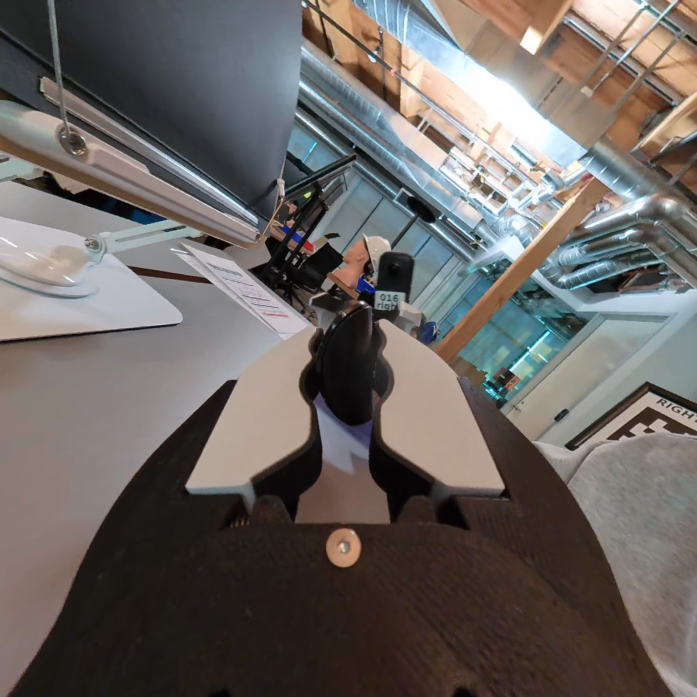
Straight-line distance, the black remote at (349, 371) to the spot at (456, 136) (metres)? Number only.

5.598

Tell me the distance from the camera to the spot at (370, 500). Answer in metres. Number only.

0.319

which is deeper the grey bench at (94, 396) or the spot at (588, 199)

spot at (588, 199)

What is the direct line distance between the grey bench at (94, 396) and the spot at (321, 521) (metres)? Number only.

0.196

